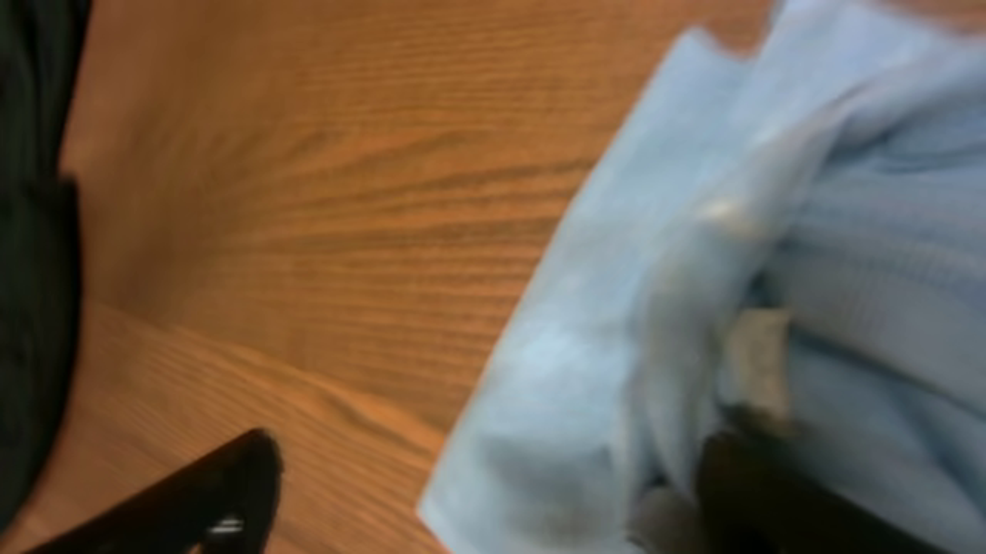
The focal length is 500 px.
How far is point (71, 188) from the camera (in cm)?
37.4
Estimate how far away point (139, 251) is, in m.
0.33
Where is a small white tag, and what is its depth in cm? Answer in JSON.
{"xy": [758, 333], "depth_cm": 14.1}
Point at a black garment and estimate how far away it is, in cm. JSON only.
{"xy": [33, 130], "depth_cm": 39.5}
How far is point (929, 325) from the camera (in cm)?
12.3
